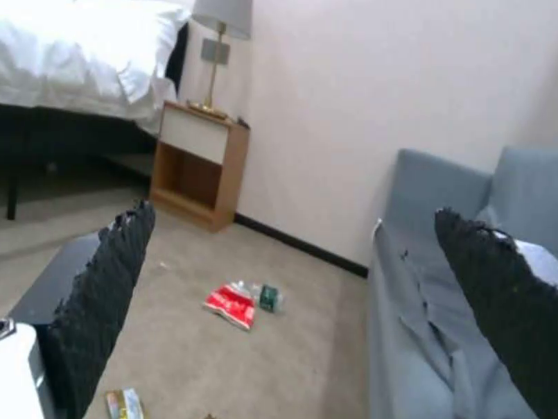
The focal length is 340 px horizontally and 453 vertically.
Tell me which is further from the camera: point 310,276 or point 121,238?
point 310,276

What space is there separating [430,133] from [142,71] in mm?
1467

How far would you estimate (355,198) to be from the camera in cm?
193.2

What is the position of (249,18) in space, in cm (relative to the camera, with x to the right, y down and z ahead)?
(-16.0, -76.2, 179.6)

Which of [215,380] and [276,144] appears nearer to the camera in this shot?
[215,380]

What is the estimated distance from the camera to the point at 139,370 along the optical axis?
77.9 cm

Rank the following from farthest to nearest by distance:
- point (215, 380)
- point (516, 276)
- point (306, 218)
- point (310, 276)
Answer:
1. point (306, 218)
2. point (310, 276)
3. point (215, 380)
4. point (516, 276)

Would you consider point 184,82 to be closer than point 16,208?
No

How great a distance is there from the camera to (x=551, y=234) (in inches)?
46.20

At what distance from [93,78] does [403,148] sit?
1458mm

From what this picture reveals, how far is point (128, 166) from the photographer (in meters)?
2.238

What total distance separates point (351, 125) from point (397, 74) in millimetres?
305

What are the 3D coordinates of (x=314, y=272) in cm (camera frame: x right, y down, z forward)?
(18.3, 24.9, 176.9)

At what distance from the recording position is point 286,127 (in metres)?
1.999

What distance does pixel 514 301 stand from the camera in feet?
0.298

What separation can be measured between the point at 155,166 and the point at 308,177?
0.866 meters

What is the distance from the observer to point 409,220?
1699 mm

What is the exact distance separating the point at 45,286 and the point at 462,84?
202.1 cm

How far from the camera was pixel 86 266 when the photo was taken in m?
0.080

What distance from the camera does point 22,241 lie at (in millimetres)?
1079

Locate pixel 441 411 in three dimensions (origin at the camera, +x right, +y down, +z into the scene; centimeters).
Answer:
(20.2, 18.9, 42.3)

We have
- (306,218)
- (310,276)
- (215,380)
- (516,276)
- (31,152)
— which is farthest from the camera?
(306,218)

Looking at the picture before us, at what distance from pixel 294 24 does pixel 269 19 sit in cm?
15.2
